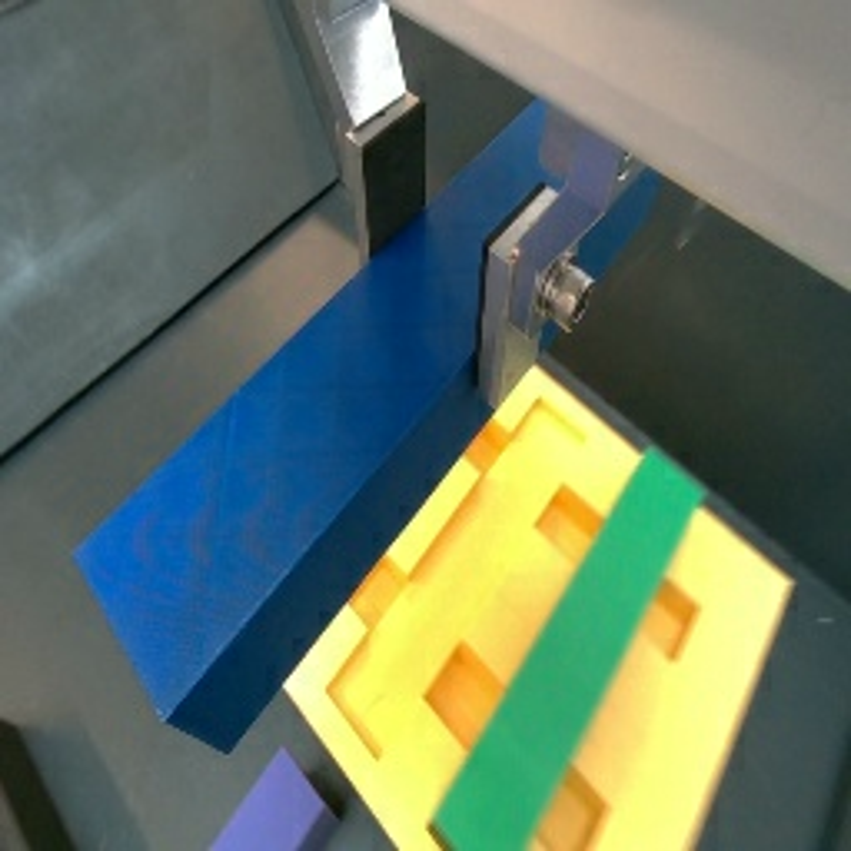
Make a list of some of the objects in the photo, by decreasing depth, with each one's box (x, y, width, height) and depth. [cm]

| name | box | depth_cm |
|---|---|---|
| yellow board with slots | [286, 369, 505, 482] | 29.0 |
| purple block | [209, 751, 127, 100] | 23.9 |
| green rectangular block | [435, 449, 270, 402] | 23.2 |

